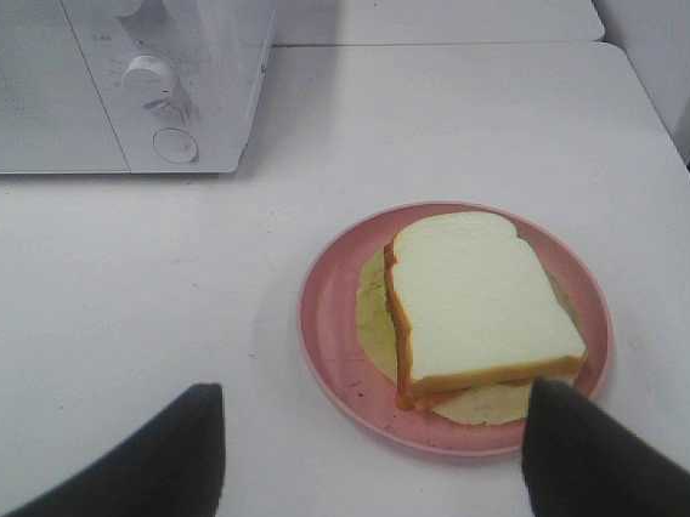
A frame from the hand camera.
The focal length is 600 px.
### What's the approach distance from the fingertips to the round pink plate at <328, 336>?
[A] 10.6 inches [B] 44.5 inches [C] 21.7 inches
A

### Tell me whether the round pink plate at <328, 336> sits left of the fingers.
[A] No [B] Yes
B

